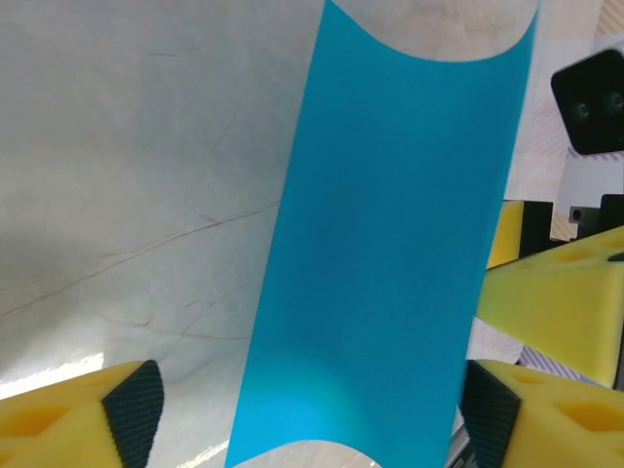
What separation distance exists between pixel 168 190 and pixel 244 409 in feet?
0.324

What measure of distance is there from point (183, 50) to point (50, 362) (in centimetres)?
9.4

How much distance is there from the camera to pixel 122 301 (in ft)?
0.371

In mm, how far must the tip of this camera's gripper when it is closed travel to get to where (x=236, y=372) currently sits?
70

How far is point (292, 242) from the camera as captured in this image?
15.9cm

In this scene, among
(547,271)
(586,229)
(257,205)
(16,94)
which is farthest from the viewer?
(586,229)

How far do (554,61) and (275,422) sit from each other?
438 mm

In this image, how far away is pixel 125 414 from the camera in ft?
0.250

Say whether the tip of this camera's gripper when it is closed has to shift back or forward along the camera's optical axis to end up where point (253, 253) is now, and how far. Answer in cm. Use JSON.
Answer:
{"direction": "forward", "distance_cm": 5.4}

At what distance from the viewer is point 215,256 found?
13.5cm

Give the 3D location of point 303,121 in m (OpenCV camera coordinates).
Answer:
(-0.001, -0.045, 0.151)

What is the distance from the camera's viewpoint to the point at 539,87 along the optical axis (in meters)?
0.374

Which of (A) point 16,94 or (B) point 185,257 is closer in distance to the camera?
(A) point 16,94

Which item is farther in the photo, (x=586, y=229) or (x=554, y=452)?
(x=586, y=229)

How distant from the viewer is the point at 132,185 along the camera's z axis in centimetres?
10.8

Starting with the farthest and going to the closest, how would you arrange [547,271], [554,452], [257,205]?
[257,205] → [547,271] → [554,452]

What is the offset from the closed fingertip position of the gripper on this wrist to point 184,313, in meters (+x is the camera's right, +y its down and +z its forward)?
(-0.042, -0.009, 0.037)

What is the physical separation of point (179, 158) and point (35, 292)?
5.3 cm

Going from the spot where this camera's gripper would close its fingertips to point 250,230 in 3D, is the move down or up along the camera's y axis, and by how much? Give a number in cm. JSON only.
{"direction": "up", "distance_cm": 3.7}

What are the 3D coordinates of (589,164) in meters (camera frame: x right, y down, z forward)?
(0.420, -0.105, 0.562)

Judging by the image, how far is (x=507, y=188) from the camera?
1.199 ft

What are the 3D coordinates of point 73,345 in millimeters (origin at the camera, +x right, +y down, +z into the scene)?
(-65, 31, 105)

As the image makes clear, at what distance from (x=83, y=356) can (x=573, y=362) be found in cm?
13.8

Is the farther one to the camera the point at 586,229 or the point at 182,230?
the point at 586,229

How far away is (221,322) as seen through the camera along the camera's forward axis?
5.62 inches

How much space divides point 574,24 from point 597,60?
366 mm

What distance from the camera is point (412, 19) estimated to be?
7.50 inches
